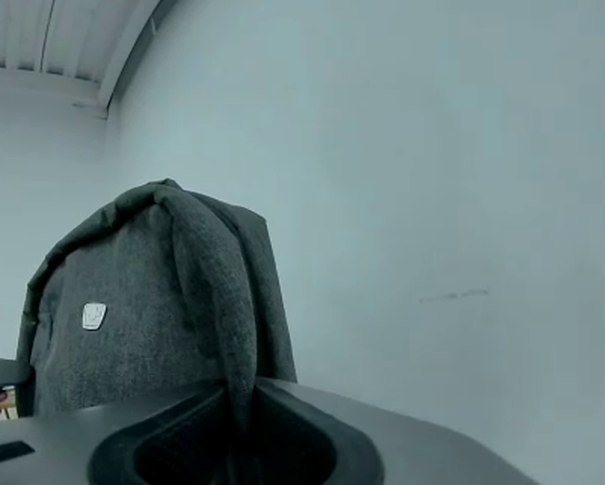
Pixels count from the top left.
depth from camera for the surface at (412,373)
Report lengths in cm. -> 31.5 cm
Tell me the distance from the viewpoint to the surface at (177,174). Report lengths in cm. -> 71.8 cm
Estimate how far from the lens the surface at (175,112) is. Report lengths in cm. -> 76.1 cm
